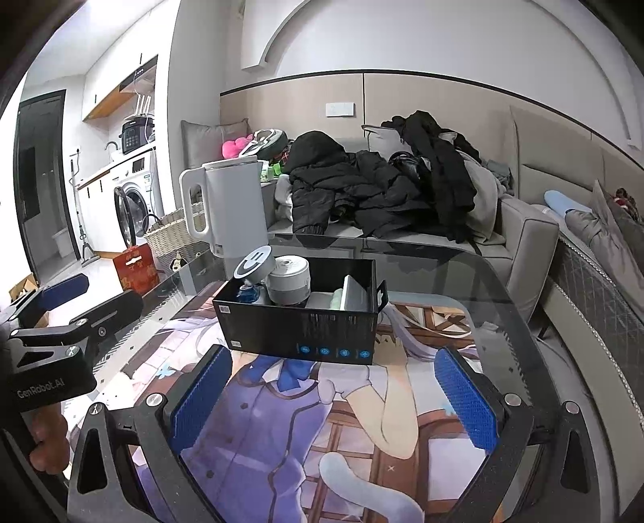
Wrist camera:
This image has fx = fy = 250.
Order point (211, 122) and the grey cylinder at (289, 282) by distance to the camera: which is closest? The grey cylinder at (289, 282)
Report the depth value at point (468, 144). Roughly 108.8 cm
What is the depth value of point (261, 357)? Roughly 26.7 cm
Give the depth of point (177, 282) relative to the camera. Roughly 42.8 cm
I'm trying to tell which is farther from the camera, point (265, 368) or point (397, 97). Point (397, 97)
